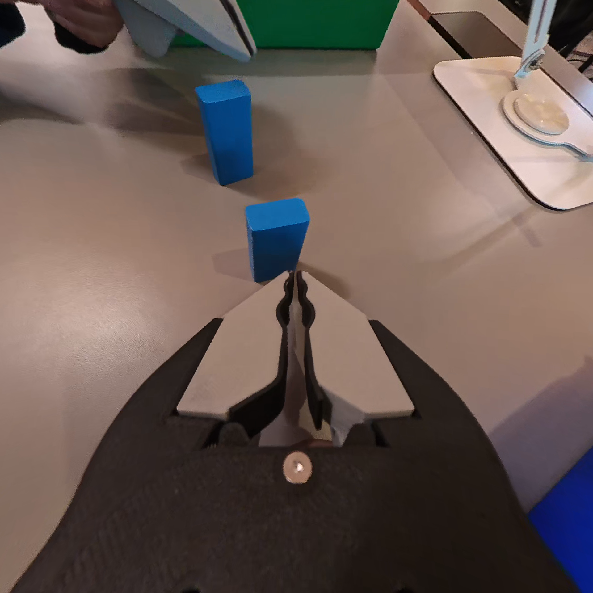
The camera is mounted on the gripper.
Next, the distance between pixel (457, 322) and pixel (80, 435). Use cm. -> 23.8
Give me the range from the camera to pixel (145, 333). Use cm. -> 14.9
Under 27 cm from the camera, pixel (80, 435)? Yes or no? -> Yes
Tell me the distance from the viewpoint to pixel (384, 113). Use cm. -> 25.6
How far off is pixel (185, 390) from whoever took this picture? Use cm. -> 6.9
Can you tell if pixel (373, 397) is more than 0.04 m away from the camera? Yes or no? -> Yes
